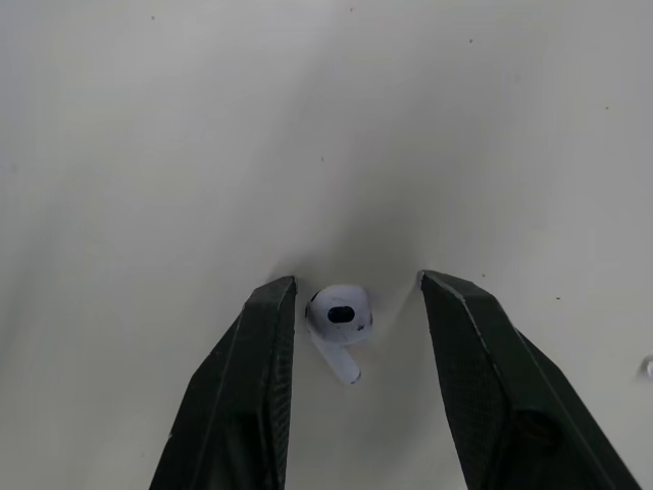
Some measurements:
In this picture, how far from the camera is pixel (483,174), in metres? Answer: 0.09 metres.
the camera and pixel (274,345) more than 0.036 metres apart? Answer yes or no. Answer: Yes.
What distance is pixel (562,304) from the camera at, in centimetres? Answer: 11 centimetres.
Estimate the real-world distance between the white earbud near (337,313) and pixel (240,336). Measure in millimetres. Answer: 36 millimetres.
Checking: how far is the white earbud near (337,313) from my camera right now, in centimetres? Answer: 10 centimetres.
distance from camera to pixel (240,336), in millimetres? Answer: 71 millimetres.
